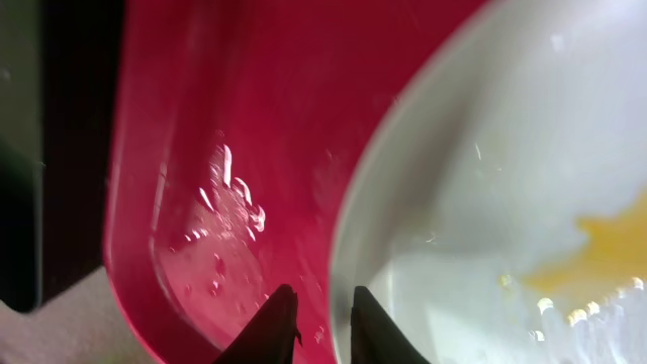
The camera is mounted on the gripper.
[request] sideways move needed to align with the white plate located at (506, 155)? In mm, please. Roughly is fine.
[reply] 48 mm right
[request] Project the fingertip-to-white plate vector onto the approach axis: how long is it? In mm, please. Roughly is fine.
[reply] 7 mm
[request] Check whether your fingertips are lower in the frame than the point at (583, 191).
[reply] yes
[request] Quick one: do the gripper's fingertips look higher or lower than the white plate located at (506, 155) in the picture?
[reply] lower
